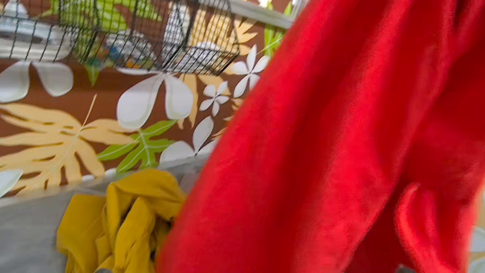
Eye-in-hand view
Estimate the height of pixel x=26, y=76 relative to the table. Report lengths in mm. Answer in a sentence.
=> Its height is 198 millimeters.
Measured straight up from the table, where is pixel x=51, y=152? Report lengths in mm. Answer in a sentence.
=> Its height is 60 millimeters.
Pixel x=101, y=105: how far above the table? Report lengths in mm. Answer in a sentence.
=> Its height is 149 millimeters.
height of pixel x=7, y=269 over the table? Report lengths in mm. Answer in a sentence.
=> It's 0 millimeters up.
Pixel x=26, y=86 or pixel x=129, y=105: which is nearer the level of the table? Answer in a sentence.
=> It's pixel x=129, y=105.
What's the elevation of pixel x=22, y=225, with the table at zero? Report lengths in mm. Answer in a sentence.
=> Its height is 0 millimeters.
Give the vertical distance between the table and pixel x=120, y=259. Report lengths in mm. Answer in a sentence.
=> Its height is 109 millimeters.
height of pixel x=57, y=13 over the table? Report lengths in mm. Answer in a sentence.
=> It's 296 millimeters up.
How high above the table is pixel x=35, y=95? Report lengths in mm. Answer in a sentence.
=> Its height is 168 millimeters.
